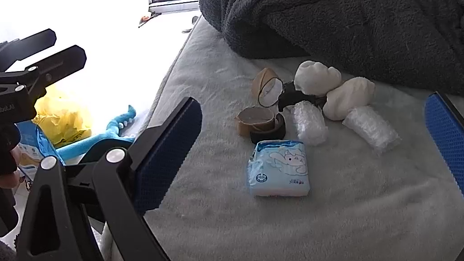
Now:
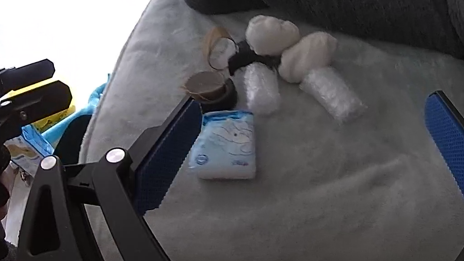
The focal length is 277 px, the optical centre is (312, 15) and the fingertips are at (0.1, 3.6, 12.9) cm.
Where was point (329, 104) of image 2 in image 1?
[370, 136]
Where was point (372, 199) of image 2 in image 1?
[408, 213]
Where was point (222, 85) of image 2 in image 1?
[272, 119]
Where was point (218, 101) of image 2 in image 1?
[270, 132]
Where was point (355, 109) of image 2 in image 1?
[392, 140]
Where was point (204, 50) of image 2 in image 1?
[255, 89]
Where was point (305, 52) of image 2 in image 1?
[349, 94]
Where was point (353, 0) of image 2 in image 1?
[386, 51]
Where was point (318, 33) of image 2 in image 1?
[359, 78]
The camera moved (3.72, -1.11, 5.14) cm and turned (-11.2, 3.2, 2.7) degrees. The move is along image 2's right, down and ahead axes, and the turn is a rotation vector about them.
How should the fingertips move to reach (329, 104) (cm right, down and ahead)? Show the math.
Same point in image 1: (370, 136)
Lens distortion: too large to triangulate
Depth by eye ≈ 26.3 cm
Right of the camera ≈ 1.7 cm
Down from the camera ≈ 8.7 cm
From the fingertips = (right, down, depth) - fingertips = (1.7, 8.7, 26.3) - (0.1, 3.6, 12.9) = (1.6, 5.1, 13.4) cm
Between the fingers? no
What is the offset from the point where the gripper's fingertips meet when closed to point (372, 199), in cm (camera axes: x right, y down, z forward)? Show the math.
Same point in image 1: (408, 213)
Lens distortion: too large to triangulate
Depth by eye ≈ 18.5 cm
Right of the camera ≈ 4.9 cm
Down from the camera ≈ 14.9 cm
From the fingertips = (right, down, depth) - fingertips = (4.9, 14.9, 18.5) - (0.1, 3.6, 12.9) = (4.8, 11.3, 5.6) cm
Between the fingers? no
